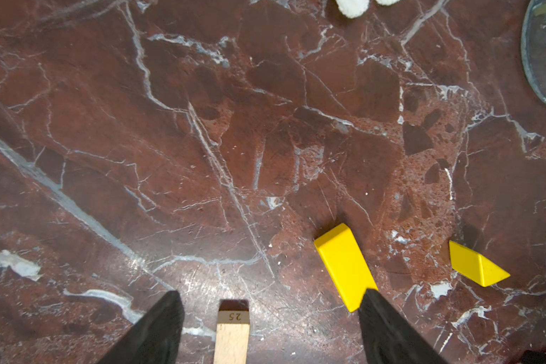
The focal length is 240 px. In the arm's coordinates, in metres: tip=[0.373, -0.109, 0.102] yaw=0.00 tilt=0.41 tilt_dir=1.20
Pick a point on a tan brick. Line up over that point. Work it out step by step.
Tan brick: at (231, 339)
Where the gripper would land: (253, 226)
Offset right in the image ≈ -0.019 m
Offset up in the image ≈ -0.076 m
Image right, in the arm's axes = (cos(yaw), sin(yaw)) = (cos(0.00), sin(0.00)) = (1.000, 0.000)
Image up, in the arm's axes = (-sin(yaw), cos(yaw)) = (0.000, 1.000)
Move = offset right × image right + offset up × image up = -0.019 × (1.000, 0.000) + (-0.076) × (0.000, 1.000) = (-0.019, -0.076) m
Goal = tip + move = (0.373, -0.109) + (-0.019, -0.076) = (0.354, -0.185) m
Length of the move = √((-0.019)² + (-0.076)²) = 0.078 m
Lined up before the move (within 0.02 m)? 0.078 ≥ 0.02, so no
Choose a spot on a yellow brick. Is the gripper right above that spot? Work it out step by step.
Yellow brick: at (341, 261)
Where the gripper would land: (253, 226)
Offset right in the image ≈ 0.066 m
Offset up in the image ≈ -0.025 m
Image right, in the arm's axes = (cos(yaw), sin(yaw)) = (cos(0.00), sin(0.00)) = (1.000, 0.000)
Image up, in the arm's axes = (-sin(yaw), cos(yaw)) = (0.000, 1.000)
Move = offset right × image right + offset up × image up = 0.066 × (1.000, 0.000) + (-0.025) × (0.000, 1.000) = (0.066, -0.025) m
Goal = tip + move = (0.373, -0.109) + (0.066, -0.025) = (0.439, -0.134) m
Length of the move = √(0.066² + (-0.025)²) = 0.071 m
Lined up (within 0.02 m)? 0.071 ≥ 0.02, so no
